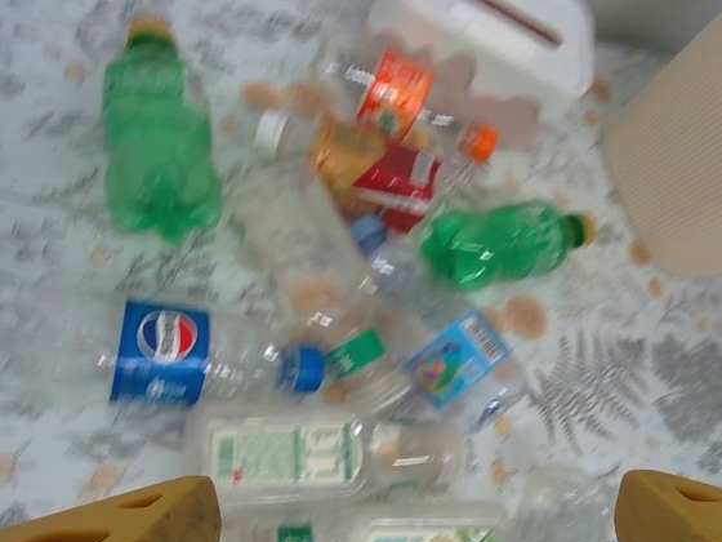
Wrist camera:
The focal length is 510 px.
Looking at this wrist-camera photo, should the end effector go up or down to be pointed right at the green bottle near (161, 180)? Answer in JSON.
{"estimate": "up"}
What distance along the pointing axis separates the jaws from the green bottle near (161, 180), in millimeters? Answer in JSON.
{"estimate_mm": 206}
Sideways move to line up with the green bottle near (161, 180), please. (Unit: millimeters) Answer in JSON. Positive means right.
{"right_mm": -137}
